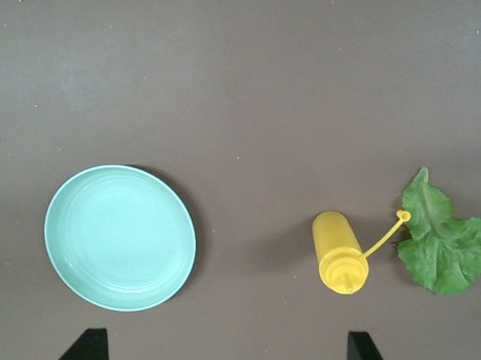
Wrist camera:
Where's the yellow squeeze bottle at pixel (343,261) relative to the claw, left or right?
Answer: Right.
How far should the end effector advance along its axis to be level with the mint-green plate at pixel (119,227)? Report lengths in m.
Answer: 0.375m.
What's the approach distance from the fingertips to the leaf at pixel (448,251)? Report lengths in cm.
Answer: 34.6cm.
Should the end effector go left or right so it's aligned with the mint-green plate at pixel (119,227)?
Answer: Left.
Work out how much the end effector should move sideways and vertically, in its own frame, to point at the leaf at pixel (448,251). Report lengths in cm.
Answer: Right 25.7cm, down 5.6cm.
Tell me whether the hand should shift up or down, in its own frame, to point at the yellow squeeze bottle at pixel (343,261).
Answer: Down.
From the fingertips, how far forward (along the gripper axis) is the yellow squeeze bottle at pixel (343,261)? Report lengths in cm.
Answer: 21.7cm.
